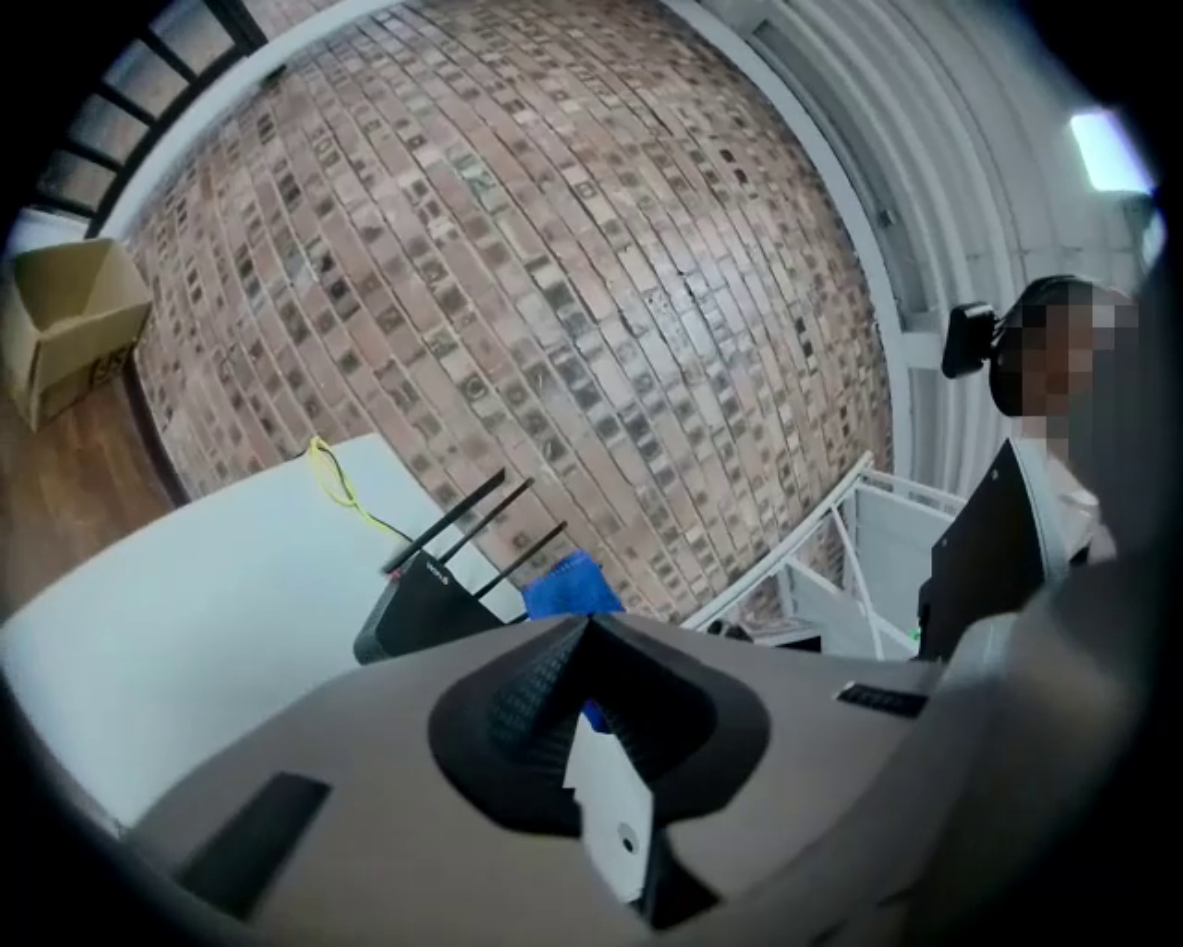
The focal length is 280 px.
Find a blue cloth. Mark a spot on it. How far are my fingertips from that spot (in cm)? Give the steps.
Where the fingertips would meet: pixel (609, 597), depth ≈ 11.0 cm
Blue cloth: pixel (573, 587), depth ≈ 20.8 cm
Forward = object depth − fingertip depth = 20.8 − 11.0 = 9.8 cm
Right of the fingertips ≈ -2.1 cm
Down from the fingertips ≈ 3.9 cm
Distance = √(forward² + right² + down²) = √(9.8² + (-2.1)² + 3.9²) = 10.8 cm
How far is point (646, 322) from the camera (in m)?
0.582
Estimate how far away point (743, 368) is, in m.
0.673
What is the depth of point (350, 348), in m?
0.443
